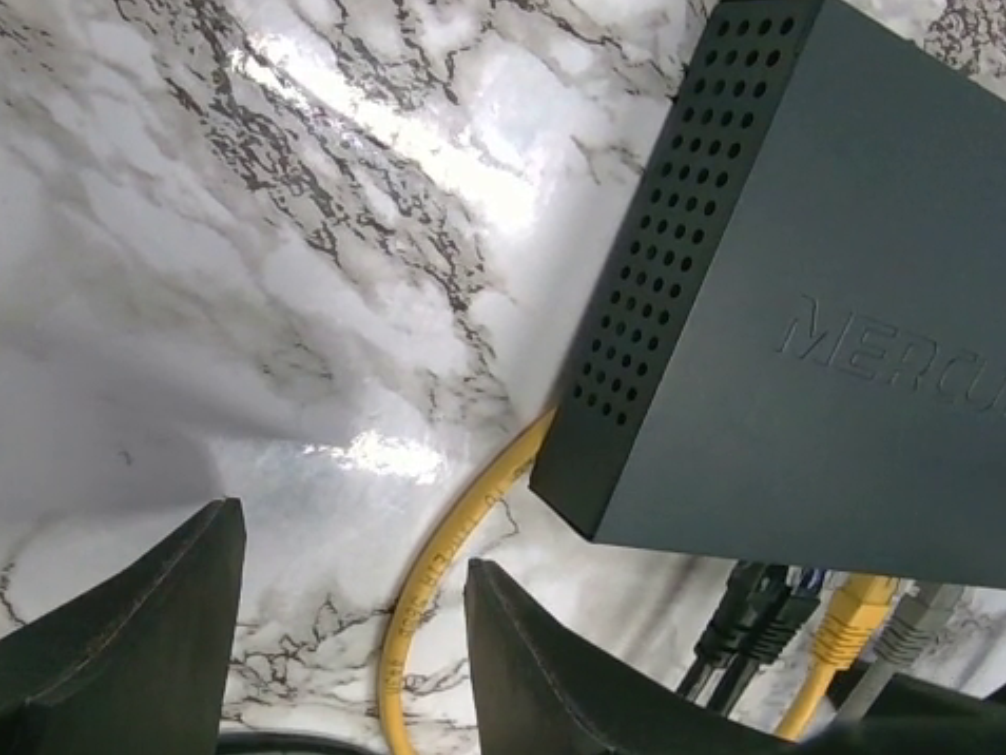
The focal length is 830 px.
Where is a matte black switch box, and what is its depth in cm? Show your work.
Position in the image: (810, 374)
Endpoints: (785, 561), (848, 8)
Apparent span = √((848 - 785)² + (561 - 8)²) = 557 px
Actual span ≈ 10.9 cm
Depth = focal length · actual span / apparent span = 830 · 10.9 / 557 = 16.2 cm
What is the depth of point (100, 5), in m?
0.111
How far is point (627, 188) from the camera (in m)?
0.160
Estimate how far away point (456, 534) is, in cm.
18.2
